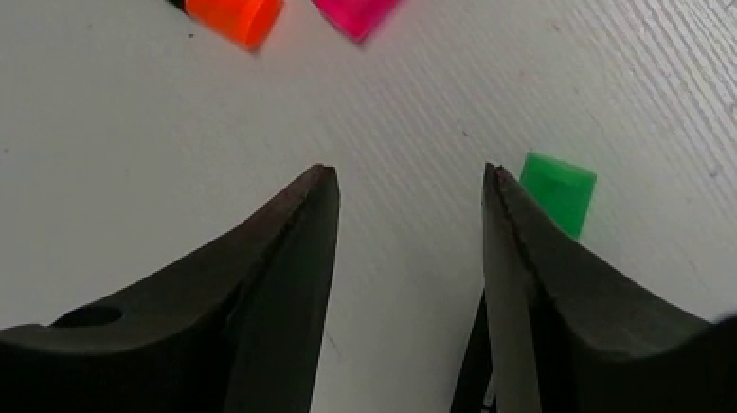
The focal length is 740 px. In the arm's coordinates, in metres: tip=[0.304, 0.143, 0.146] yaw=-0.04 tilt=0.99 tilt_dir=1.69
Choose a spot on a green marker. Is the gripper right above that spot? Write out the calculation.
Green marker: at (557, 197)
Where the gripper would land: (504, 176)
Gap right in the image ≈ 0.020 m
Gap up in the image ≈ -0.006 m
Image right, in the arm's axes = (cos(yaw), sin(yaw)) = (cos(-0.04), sin(-0.04)) = (0.999, -0.040)
Image up, in the arm's axes = (-sin(yaw), cos(yaw)) = (0.040, 0.999)
Move = gap right · image right + gap up · image up = 0.020 · (0.999, -0.040) + (-0.006) · (0.040, 0.999) = (0.020, -0.007) m
New position = tip + move = (0.304, 0.143) + (0.020, -0.007) = (0.324, 0.136) m
Distance to move = √(0.020² + (-0.007)²) = 0.021 m
Lined up (within 0.02 m)? 0.021 ≥ 0.02, so no
